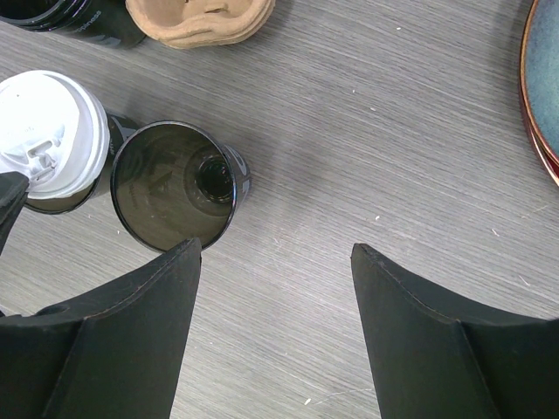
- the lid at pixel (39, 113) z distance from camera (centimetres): 22.2
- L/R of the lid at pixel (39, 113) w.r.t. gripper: left
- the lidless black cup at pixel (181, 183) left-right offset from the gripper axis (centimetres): left by 8.7
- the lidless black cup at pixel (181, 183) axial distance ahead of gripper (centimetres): 13.1
